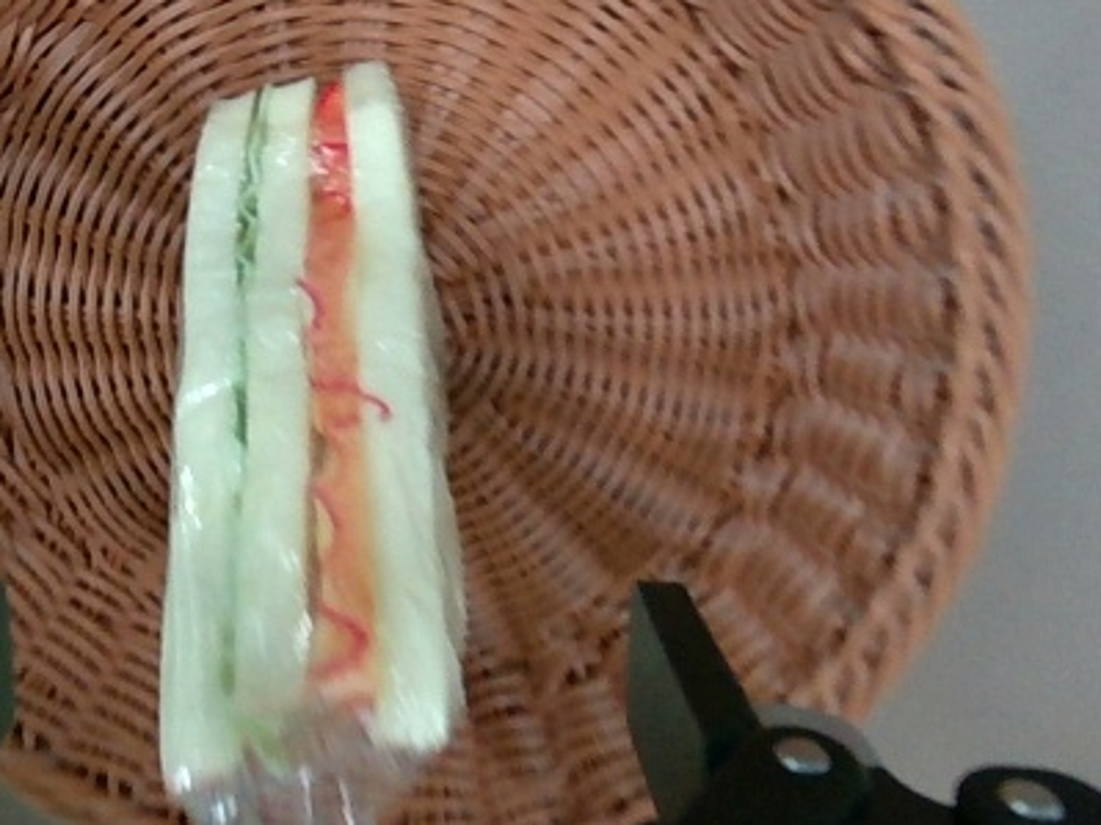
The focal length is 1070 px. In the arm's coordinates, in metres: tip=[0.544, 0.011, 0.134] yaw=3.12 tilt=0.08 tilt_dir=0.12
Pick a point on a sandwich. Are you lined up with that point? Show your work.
Sandwich: pixel (304, 492)
Spot straight below the gripper: (353, 513)
Gap right in the picture ≈ -0.010 m
Gap up in the picture ≈ 0.003 m
Picture right, in the arm's axes = (cos(yaw), sin(yaw)) = (cos(3.12), sin(3.12)) = (-1.000, 0.022)
Picture up, in the arm's axes = (-sin(yaw), cos(yaw)) = (-0.022, -1.000)
Move = gap right × picture right + gap up × picture up = -0.010 × (-1.000, 0.022) + 0.003 × (-0.022, -1.000) = (0.010, -0.003) m
Target = tip + move = (0.544, 0.011) + (0.010, -0.003) = (0.554, 0.008) m
Length of the move = √(0.010² + (-0.003)²) = 0.010 m
Lined up (within 0.02 m)? 0.010 < 0.02, so yes
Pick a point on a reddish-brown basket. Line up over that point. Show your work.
Reddish-brown basket: pixel (760, 133)
Spot straight below the gripper: (353, 513)
Gap right in the picture ≈ 0.093 m
Gap up in the picture ≈ 0.063 m
Picture right, in the arm's axes = (cos(yaw), sin(yaw)) = (cos(3.12), sin(3.12)) = (-1.000, 0.022)
Picture up, in the arm's axes = (-sin(yaw), cos(yaw)) = (-0.022, -1.000)
Move = gap right × picture right + gap up × picture up = 0.093 × (-1.000, 0.022) + 0.063 × (-0.022, -1.000) = (-0.094, -0.061) m
Target = tip + move = (0.544, 0.011) + (-0.094, -0.061) = (0.450, -0.050) m
Length of the move = √((-0.094)² + (-0.061)²) = 0.112 m
Already lined up (within 0.02 m)? 0.112 ≥ 0.02, so no
